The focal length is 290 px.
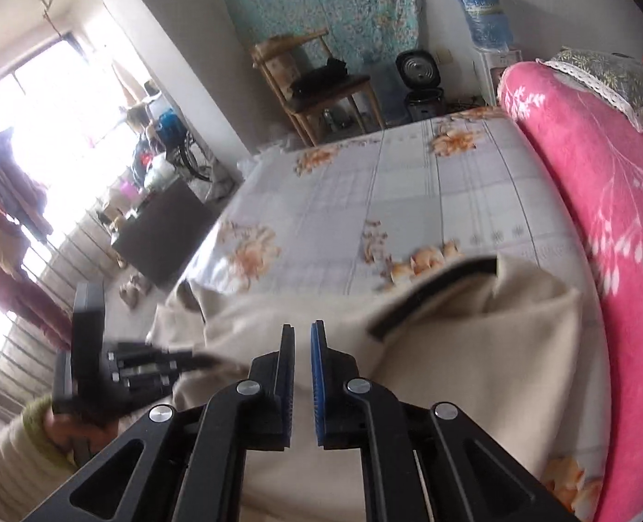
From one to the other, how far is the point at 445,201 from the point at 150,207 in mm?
1434

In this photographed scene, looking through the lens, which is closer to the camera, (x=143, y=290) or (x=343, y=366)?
(x=343, y=366)

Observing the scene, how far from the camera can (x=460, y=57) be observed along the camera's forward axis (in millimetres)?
1222

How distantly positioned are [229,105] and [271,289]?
1555mm

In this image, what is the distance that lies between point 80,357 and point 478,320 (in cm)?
31.0

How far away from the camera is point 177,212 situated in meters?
1.387

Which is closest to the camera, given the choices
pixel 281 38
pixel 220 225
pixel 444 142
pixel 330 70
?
pixel 444 142

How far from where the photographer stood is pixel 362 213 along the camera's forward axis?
1.222 feet

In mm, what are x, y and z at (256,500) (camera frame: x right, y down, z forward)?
(-47, 192, 163)

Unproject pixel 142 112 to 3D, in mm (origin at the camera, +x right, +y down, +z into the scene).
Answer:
(-1640, -1409, 2002)

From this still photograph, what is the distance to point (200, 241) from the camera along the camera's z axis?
1549mm

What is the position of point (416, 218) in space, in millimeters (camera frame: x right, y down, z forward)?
(114, -51, 325)

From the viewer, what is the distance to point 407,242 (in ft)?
1.008

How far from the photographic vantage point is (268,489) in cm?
16.4

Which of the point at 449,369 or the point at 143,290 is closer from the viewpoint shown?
the point at 449,369

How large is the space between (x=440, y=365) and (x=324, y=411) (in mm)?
145

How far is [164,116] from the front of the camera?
1.620 metres

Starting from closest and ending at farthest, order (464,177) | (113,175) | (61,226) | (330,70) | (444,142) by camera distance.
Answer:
(464,177) < (444,142) < (330,70) < (61,226) < (113,175)

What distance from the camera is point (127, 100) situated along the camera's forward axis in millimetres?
1708

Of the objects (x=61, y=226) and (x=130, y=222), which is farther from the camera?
(x=61, y=226)

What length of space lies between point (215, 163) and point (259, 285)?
1.691 meters

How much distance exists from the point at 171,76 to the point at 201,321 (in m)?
1.661

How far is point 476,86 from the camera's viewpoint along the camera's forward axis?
1.325m
